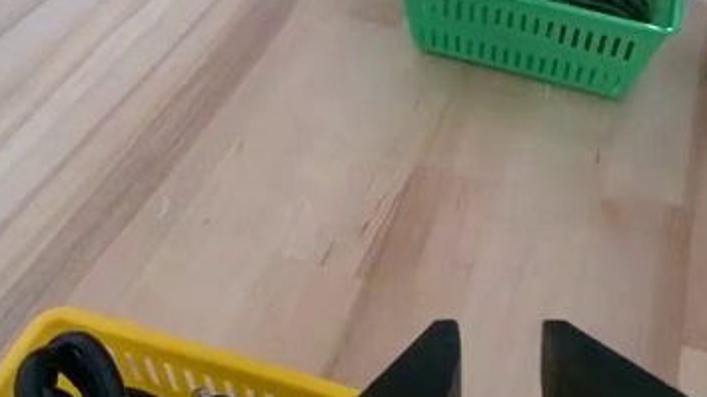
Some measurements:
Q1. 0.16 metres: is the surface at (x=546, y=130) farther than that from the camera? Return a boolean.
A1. true

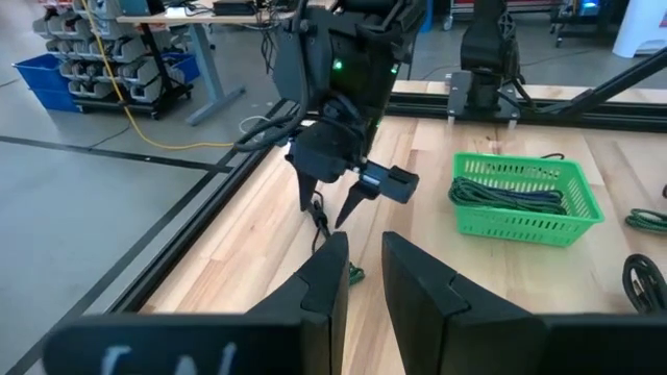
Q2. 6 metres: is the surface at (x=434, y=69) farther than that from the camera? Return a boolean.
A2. false

